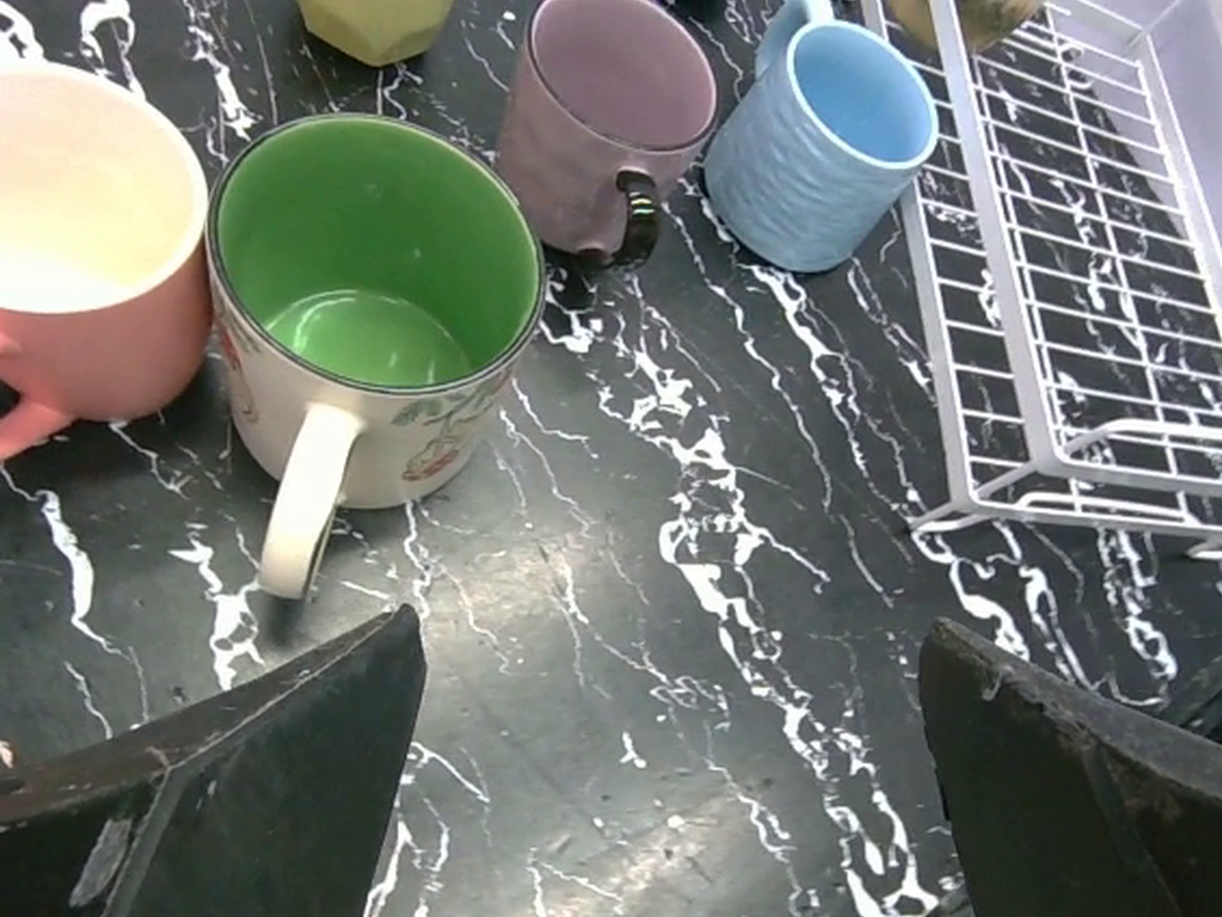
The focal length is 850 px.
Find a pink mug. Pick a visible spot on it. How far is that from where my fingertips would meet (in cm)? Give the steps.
Where the fingertips would meet: pixel (666, 631), depth: about 14.9 cm
Pink mug: pixel (102, 182), depth: about 25.3 cm
Forward = object depth - fingertip depth = 25.3 - 14.9 = 10.4 cm
Right of the fingertips: about -17.2 cm
Down from the fingertips: about -12.2 cm
Total distance = sqrt(forward^2 + right^2 + down^2) = sqrt(10.4^2 + (-17.2)^2 + (-12.2)^2) = 23.5 cm
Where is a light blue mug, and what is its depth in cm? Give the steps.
Pixel: (829, 137)
Edge pixels: (738, 238), (886, 41)
Apparent size = sqrt((886 - 738)^2 + (238 - 41)^2) = 246 px
True size: about 12.6 cm
Depth = focal length * true size / apparent size = 850 * 12.6 / 246 = 43.5 cm
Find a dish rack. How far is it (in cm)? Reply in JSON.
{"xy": [1104, 396], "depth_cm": 55.7}
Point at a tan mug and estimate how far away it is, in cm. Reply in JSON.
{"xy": [377, 262], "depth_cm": 33.9}
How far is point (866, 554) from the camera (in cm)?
43.9
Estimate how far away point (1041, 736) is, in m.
0.097
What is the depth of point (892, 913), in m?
0.383
